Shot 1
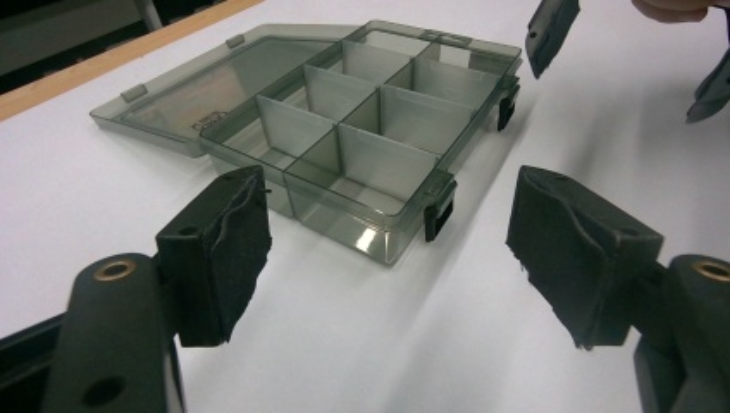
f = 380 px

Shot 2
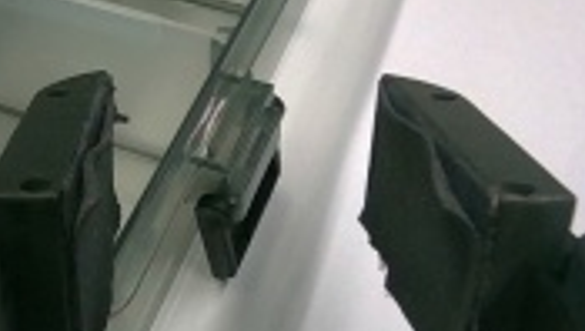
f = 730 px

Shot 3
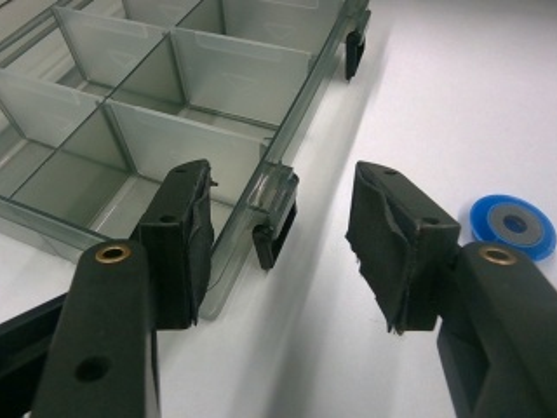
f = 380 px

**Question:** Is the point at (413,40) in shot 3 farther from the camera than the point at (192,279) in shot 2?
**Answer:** yep

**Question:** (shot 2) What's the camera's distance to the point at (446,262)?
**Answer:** 7.9 centimeters

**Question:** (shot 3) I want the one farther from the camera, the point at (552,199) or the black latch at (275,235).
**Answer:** the point at (552,199)

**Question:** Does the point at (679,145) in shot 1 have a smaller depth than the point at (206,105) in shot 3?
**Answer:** nope

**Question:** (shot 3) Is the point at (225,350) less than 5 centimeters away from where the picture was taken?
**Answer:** nope

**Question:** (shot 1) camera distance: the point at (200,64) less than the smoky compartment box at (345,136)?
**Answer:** nope

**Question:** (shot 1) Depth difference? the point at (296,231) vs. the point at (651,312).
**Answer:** 14.6 centimeters

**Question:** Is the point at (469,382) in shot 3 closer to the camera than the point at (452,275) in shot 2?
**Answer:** yep

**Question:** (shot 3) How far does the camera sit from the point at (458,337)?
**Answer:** 6.3 centimeters

